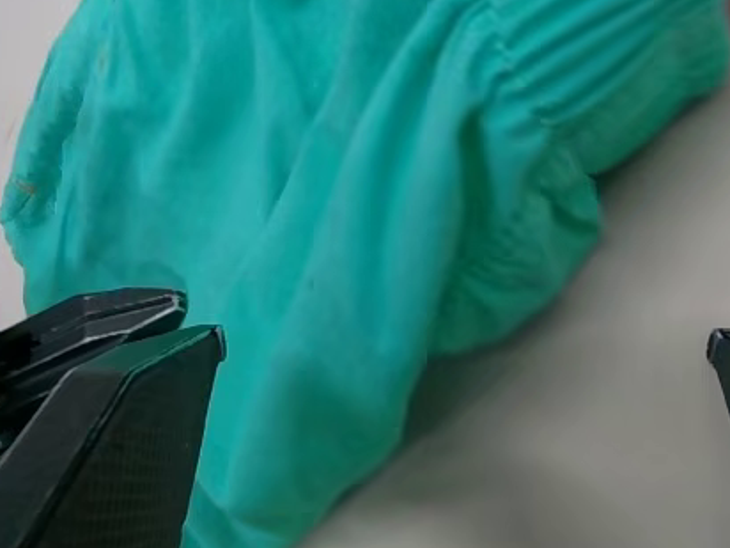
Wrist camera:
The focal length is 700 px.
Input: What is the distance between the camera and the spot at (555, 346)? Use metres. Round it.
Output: Roughly 0.11m.
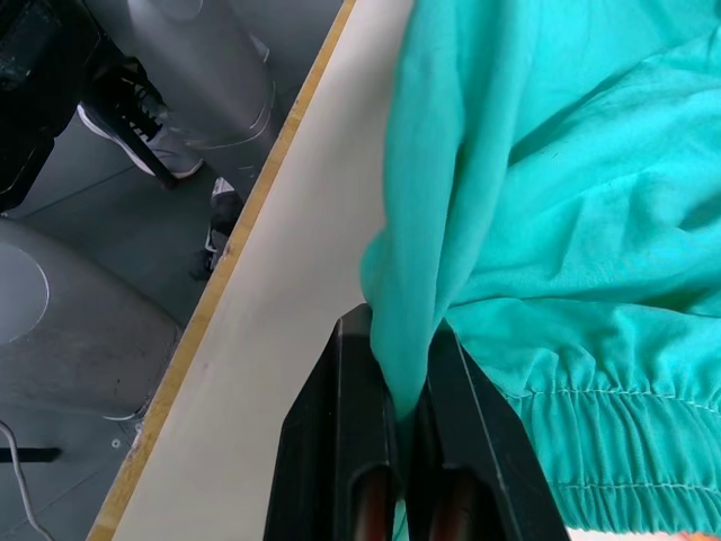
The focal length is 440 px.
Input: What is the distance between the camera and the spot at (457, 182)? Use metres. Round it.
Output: Roughly 0.07m.
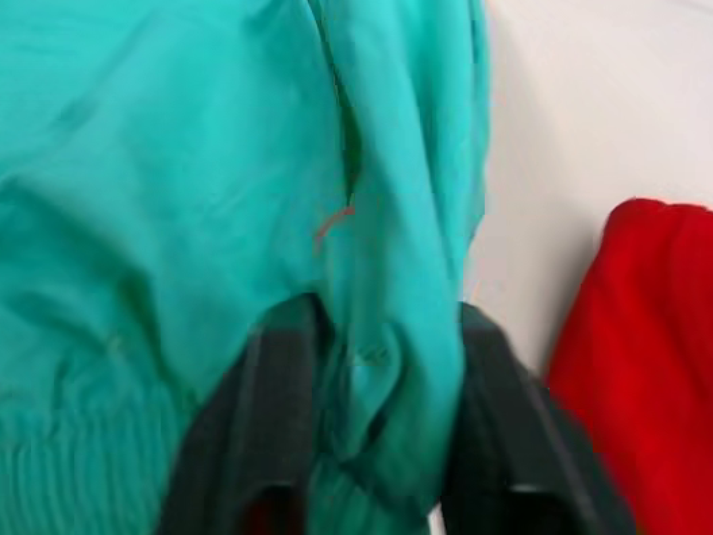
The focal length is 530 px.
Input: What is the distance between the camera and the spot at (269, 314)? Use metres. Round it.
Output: Roughly 0.08m.
